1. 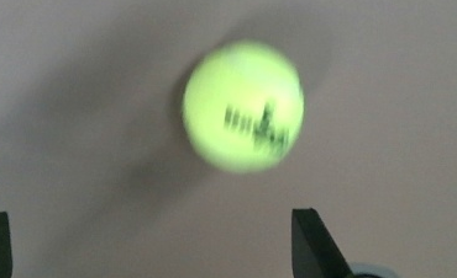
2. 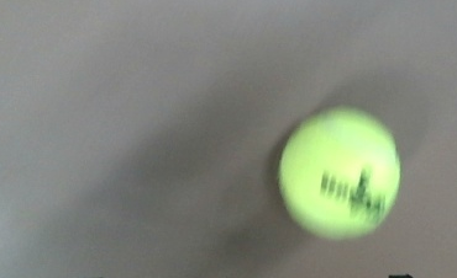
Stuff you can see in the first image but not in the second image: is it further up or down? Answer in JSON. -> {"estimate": "down"}
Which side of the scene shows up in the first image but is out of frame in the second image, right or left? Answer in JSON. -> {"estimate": "right"}
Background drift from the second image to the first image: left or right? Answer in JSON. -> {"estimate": "left"}
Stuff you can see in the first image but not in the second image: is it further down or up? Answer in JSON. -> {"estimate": "down"}
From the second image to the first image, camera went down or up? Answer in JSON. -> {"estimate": "down"}
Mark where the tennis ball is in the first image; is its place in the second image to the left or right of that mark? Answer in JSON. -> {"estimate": "right"}
